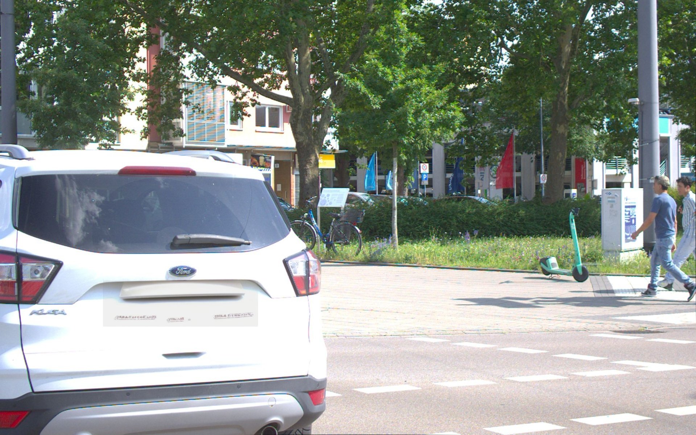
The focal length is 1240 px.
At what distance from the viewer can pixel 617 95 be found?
42.1 metres

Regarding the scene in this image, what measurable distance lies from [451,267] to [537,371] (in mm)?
11390

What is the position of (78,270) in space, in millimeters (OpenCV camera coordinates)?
(-1050, 226, 4878)

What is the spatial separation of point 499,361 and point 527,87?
32907 millimetres

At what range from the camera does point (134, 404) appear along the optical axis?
4891 mm

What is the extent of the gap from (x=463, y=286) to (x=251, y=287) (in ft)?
45.8

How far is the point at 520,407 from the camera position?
8655 mm

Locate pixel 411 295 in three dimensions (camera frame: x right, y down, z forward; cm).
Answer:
(94, 118, 1782)

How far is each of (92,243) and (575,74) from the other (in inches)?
1406

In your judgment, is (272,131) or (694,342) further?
(272,131)

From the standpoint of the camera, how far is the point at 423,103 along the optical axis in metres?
25.9

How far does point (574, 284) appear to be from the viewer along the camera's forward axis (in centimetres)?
1906

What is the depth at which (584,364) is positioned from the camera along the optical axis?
10.9 meters

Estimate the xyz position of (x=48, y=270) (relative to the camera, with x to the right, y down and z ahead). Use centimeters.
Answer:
(-116, 22, 485)

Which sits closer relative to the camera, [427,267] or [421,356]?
[421,356]

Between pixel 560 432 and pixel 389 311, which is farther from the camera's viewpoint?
pixel 389 311

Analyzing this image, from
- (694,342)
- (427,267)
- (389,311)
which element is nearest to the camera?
(694,342)

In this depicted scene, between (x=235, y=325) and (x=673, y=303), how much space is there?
12.6m

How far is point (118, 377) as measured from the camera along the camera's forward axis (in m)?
4.90

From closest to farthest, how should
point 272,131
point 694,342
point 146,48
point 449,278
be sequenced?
1. point 694,342
2. point 449,278
3. point 146,48
4. point 272,131

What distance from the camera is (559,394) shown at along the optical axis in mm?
9251

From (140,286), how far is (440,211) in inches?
1292

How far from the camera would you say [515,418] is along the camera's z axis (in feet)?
26.8
